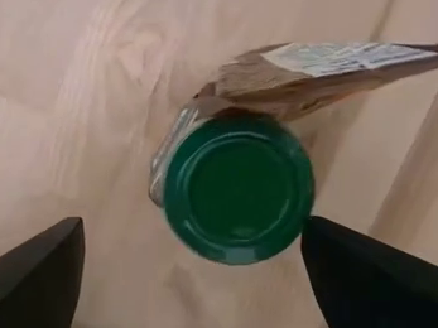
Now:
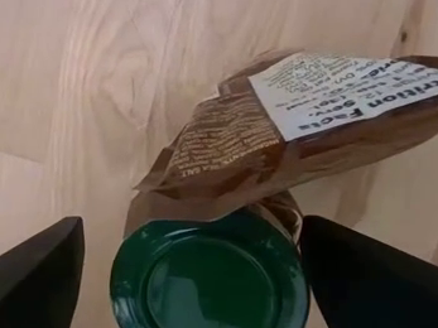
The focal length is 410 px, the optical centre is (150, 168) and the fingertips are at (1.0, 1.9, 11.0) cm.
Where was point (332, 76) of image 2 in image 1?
[334, 51]
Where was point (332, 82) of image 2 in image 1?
[335, 53]
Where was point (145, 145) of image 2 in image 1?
[147, 111]
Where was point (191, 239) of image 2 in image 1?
[230, 142]
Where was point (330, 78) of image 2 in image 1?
[332, 53]
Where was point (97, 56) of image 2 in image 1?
[118, 25]
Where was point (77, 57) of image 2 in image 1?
[99, 22]
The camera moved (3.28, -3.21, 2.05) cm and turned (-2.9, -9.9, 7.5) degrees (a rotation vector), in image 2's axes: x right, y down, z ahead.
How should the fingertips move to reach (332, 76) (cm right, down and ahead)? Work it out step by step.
Match in image 1: (334, 51)
Lens distortion: small
Without the rotation = (334, 51) rotated by (2.9, 9.9, -7.5) degrees = (410, -16)
Parallax in y = -16 − 76 = -92 px
Pixels from centre = -16 − 168 = -184 px
Depth = (focal length × move down − pixels from centre × move ahead) ÷ parallax = (410 × (-3.21) − (-184) × 2.05) ÷ (-92) = (-1316.1 − (-377.2)) ÷ (-92) = -938.9 ÷ (-92) = 10.2 cm
Right of the camera = (x − centre x) × depth ÷ focal length = (332 − 150) × 10.2 ÷ 410 = 4.5 cm
Down from the camera = (y − centre y) × depth ÷ focal length = (76 − 168) × 10.2 ÷ 410 = -2.3 cm
Offset = (right, down, depth) − fingertips = (4.5, -2.3, 10.2) − (1.0, 1.9, 11.0) = (3.5, -4.2, -0.8) cm
Is that point where the fingertips would close? no
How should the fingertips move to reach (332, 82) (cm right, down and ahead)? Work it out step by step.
Match in image 1: (335, 53)
Lens distortion: small
Without the rotation = (335, 53) rotated by (2.9, 9.9, -7.5) degrees = (412, -13)
Parallax in y = -13 − 82 = -95 px
Pixels from centre = -13 − 168 = -181 px
Depth = (focal length × move down − pixels from centre × move ahead) ÷ parallax = (410 × (-3.21) − (-181) × 2.05) ÷ (-95) = (-1316.1 − (-371.05)) ÷ (-95) = -945.05 ÷ (-95) = 9.9 cm
Right of the camera = (x − centre x) × depth ÷ focal length = (332 − 150) × 9.9 ÷ 410 = 4.4 cm
Down from the camera = (y − centre y) × depth ÷ focal length = (82 − 168) × 9.9 ÷ 410 = -2.1 cm
Offset = (right, down, depth) − fingertips = (4.4, -2.1, 9.9) − (1.0, 1.9, 11.0) = (3.4, -4.0, -1.1) cm
Is that point where the fingertips would close? no
